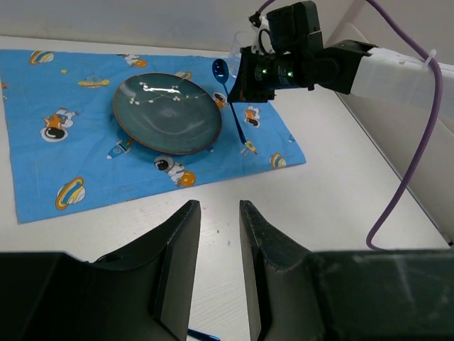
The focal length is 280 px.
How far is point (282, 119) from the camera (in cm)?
70.3
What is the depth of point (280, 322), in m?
0.05
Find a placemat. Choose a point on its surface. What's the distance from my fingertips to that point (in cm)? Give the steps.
Where the fingertips would meet: at (218, 204), depth ≈ 14.9 cm
Placemat: at (76, 163), depth ≈ 44.3 cm
Forward = object depth - fingertip depth = 44.3 - 14.9 = 29.4 cm
Right of the fingertips ≈ -24.0 cm
Down from the fingertips ≈ -3.5 cm
Total distance = sqrt(forward^2 + right^2 + down^2) = sqrt(29.4^2 + (-24.0)^2 + (-3.5)^2) = 38.1 cm
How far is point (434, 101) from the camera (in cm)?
33.4
